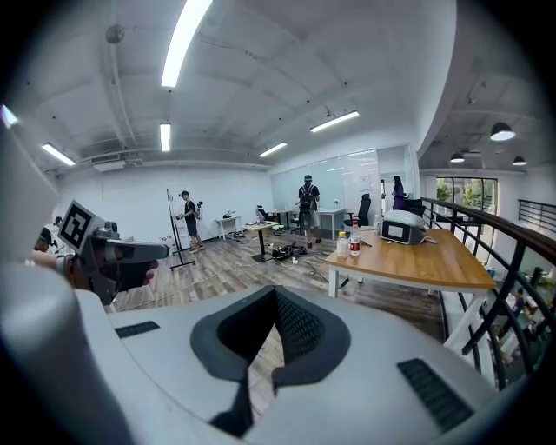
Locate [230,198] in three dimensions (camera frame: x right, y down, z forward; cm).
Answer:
(-187.9, -88.3, 499.5)

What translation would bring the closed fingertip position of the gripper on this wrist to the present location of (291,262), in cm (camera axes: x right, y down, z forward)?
(26.3, 74.0, 234.8)

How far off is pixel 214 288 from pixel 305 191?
2.752m

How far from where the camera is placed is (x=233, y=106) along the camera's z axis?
2696 mm

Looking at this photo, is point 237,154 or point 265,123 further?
point 237,154

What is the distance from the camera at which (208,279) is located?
2.035 metres

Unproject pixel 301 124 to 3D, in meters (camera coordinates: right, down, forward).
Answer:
(0.784, -3.176, 3.740)

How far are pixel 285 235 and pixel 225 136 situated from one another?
4.171 metres

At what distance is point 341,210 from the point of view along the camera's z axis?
3.543 m

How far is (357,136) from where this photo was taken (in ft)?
10.189

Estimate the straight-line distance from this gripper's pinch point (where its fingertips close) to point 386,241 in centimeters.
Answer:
122.1

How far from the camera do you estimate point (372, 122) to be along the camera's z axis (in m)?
2.658

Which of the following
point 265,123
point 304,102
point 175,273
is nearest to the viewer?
point 175,273

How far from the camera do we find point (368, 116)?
8.687ft

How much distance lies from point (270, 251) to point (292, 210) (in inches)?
94.02

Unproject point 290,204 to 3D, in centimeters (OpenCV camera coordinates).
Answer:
(51.6, -67.1, 538.7)

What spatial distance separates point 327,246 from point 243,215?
3.638 meters

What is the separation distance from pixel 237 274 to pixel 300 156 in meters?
4.488

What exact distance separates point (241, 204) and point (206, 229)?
66.18 inches

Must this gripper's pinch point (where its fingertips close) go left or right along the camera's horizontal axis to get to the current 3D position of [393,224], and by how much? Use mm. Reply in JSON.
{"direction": "right", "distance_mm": 913}

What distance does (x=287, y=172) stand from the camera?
17.250ft

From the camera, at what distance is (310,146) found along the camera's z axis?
4.284 m

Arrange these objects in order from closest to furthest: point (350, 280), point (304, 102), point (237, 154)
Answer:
point (350, 280) < point (304, 102) < point (237, 154)

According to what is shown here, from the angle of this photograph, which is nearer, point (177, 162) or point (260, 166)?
point (177, 162)

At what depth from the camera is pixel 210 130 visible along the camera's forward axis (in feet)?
11.592

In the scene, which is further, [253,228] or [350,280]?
[253,228]

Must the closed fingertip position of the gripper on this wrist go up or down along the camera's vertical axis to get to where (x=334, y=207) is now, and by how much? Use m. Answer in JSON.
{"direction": "up", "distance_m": 0.495}
